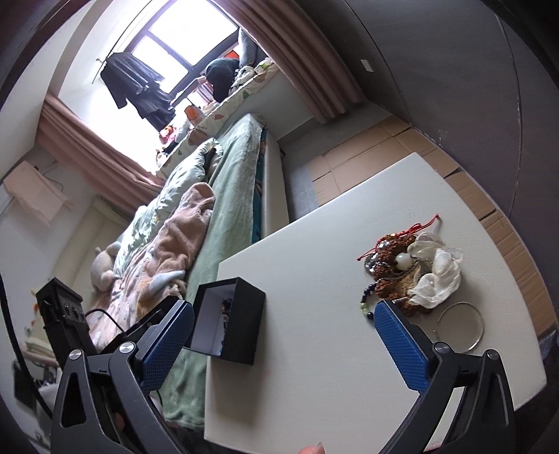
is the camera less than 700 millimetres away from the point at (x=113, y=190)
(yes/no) no
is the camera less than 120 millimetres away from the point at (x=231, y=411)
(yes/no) no
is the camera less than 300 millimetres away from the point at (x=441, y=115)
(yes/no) no
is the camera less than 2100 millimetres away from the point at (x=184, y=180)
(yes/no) yes
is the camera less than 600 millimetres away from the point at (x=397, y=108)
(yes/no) no
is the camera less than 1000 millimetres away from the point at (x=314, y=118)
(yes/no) no
